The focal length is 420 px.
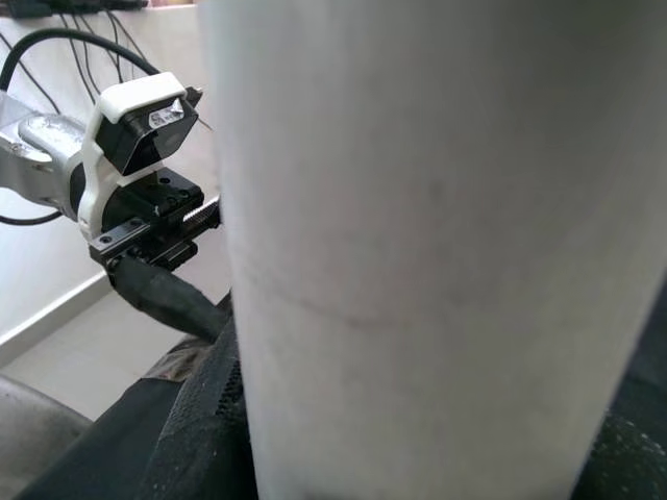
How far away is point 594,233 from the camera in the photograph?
4.6 cm

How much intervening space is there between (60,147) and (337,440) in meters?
0.27

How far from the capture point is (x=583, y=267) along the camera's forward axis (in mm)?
48

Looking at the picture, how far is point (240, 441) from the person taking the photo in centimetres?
6.3

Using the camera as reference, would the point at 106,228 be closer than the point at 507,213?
No

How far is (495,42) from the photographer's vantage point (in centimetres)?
3.9

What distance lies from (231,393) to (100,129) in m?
0.18

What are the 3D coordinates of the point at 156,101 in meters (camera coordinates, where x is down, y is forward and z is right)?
(-0.067, 0.197, -0.083)

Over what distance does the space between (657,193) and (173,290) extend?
0.20m

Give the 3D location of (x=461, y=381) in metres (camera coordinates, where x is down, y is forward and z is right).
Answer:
(0.017, 0.052, 0.016)

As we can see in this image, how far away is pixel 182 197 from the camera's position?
0.23 meters

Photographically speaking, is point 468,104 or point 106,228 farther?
point 106,228

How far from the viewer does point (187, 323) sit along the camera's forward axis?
209 millimetres

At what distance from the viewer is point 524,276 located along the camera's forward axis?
0.05m

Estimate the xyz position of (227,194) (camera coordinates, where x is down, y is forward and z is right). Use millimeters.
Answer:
(-7, 55, -14)

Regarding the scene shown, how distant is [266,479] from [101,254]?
0.579 feet

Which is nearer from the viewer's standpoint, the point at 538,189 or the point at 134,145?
the point at 538,189

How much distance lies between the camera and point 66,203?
0.833 ft

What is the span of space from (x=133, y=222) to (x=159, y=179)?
2.9cm

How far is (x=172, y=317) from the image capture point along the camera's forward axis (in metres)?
0.21

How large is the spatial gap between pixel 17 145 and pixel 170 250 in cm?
12.2
